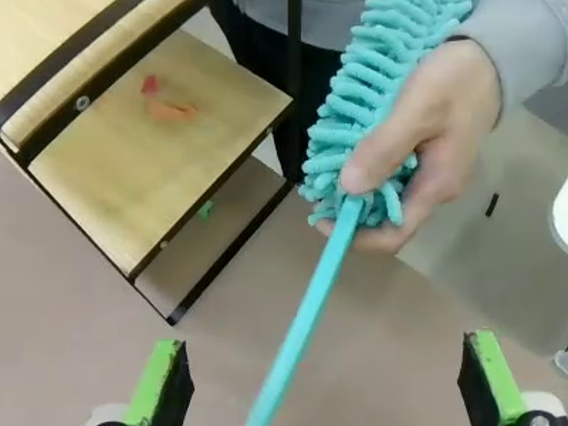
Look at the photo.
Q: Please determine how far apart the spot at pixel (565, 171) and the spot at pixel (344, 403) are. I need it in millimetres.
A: 1454
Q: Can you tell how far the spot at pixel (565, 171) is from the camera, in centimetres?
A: 157.2
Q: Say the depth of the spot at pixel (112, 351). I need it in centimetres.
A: 50.1
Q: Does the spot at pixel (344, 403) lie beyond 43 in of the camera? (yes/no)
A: No
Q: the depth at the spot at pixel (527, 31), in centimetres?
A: 27.7
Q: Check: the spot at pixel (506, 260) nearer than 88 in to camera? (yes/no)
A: Yes
